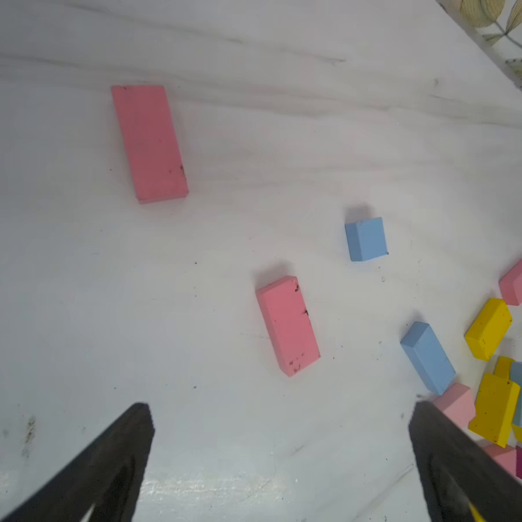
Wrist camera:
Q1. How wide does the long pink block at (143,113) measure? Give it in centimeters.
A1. My estimate is 2.8 cm.

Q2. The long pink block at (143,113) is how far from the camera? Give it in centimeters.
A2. It's about 16.5 cm away.

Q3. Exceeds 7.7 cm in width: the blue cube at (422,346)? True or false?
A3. False

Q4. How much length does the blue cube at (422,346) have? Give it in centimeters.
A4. close to 6.4 cm

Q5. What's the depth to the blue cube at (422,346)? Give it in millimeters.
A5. The camera is 261 mm from the blue cube at (422,346).

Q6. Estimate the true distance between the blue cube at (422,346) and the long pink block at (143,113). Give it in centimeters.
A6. Looks like 27.1 cm.

